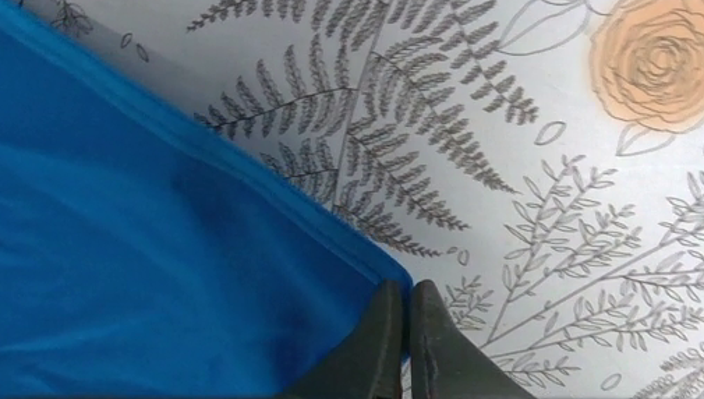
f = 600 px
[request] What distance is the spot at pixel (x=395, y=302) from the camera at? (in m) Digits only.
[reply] 0.125
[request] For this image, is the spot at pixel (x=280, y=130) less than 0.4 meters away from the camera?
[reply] Yes.
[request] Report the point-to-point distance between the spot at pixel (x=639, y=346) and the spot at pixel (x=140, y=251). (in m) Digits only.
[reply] 0.167
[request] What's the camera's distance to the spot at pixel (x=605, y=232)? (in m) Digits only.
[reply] 0.176
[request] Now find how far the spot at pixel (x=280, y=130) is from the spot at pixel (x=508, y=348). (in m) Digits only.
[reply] 0.101
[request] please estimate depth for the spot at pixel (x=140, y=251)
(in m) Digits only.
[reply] 0.206
